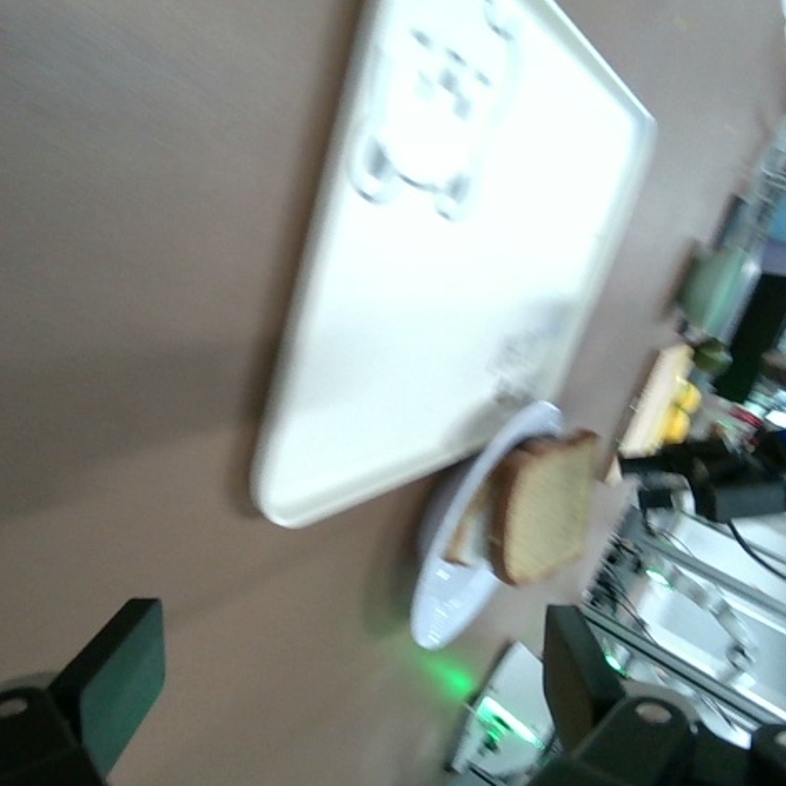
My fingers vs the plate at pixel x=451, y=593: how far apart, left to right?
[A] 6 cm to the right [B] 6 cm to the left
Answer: A
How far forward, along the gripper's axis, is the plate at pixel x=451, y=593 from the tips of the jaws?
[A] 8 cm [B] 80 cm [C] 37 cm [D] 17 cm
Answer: C
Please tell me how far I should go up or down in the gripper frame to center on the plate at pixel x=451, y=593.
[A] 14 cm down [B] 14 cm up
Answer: A
